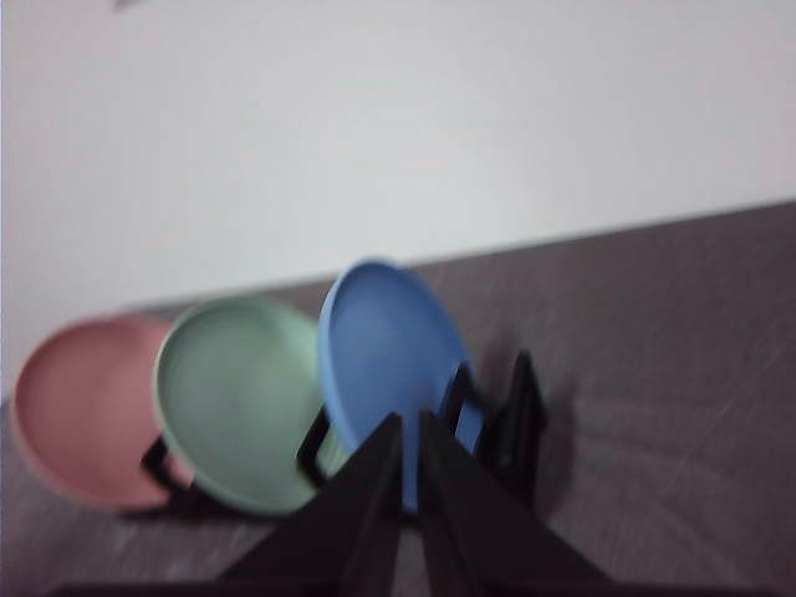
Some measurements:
the blue plate @ (x=387, y=355) offset from the jaw tips along pointing direction	29.4 cm
the blue plate @ (x=387, y=355) L-R distance from jaws	left: 1.7 cm
